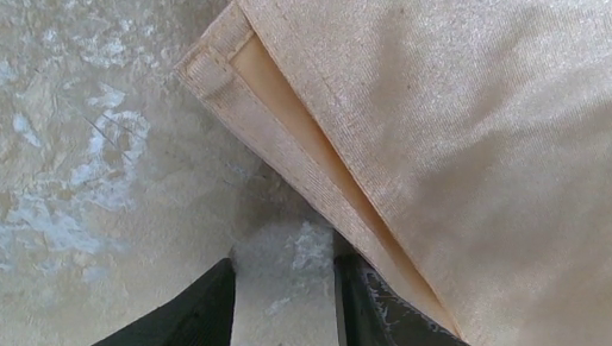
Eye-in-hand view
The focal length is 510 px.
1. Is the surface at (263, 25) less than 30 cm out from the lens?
yes
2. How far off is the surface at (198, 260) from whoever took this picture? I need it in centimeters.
14.9 cm
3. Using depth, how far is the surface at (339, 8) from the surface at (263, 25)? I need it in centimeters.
1.7 cm
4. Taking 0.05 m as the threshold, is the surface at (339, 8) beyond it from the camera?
yes
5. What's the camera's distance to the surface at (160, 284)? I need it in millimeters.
153 mm
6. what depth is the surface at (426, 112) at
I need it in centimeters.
12.6 cm
